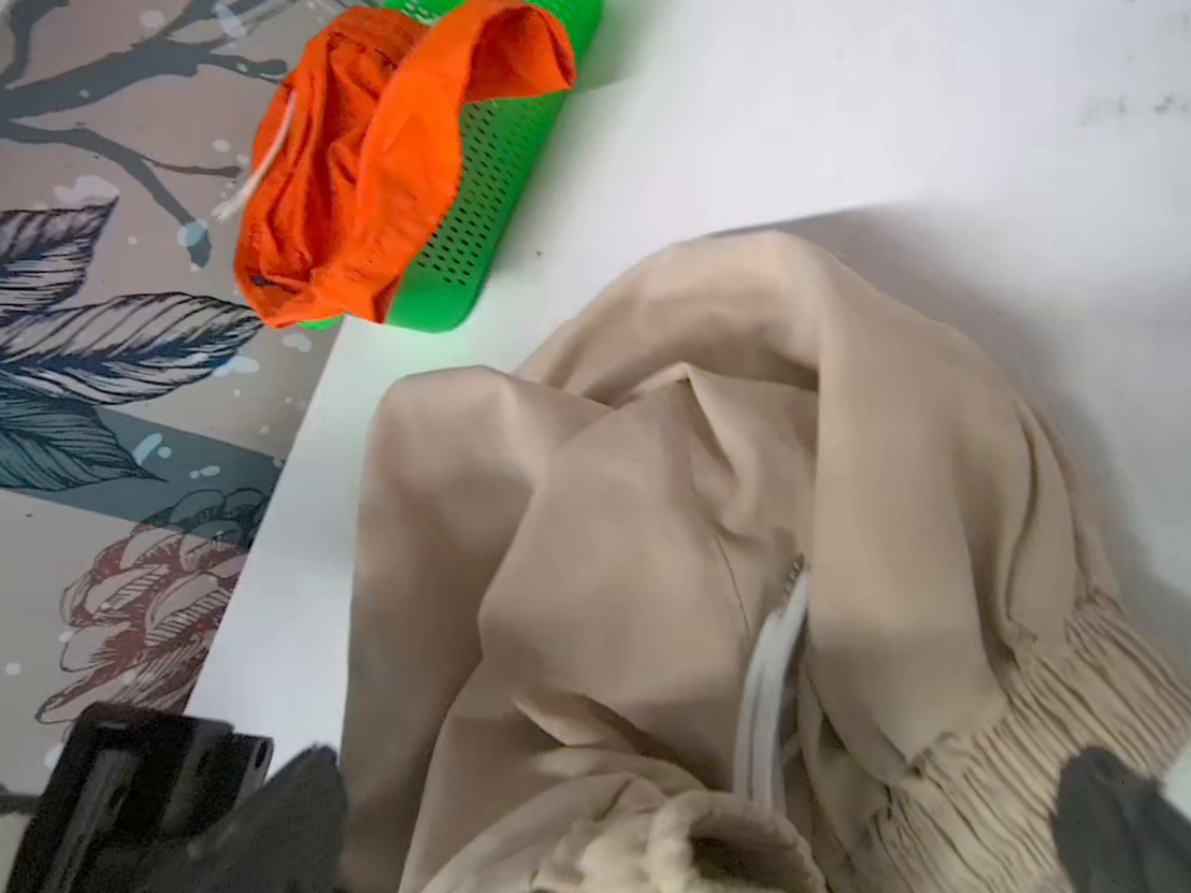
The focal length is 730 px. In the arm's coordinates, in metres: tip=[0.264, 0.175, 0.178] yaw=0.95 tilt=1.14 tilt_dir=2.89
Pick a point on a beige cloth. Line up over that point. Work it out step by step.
Beige cloth: at (747, 421)
Where the gripper would land: (1031, 804)
Error right in the picture ≈ -0.052 m
Error up in the picture ≈ 0.104 m
Picture right, in the arm's axes = (cos(yaw), sin(yaw)) = (cos(0.95), sin(0.95)) = (0.582, 0.813)
Picture up, in the arm's axes = (-sin(yaw), cos(yaw)) = (-0.813, 0.582)
Move = error right × picture right + error up × picture up = -0.052 × (0.582, 0.813) + 0.104 × (-0.813, 0.582) = (-0.115, 0.018) m
Target = tip + move = (0.264, 0.175) + (-0.115, 0.018) = (0.149, 0.193) m
Length of the move = √((-0.115)² + 0.018²) = 0.116 m
Lined up before moving (within 0.02 m)? 0.116 ≥ 0.02, so no
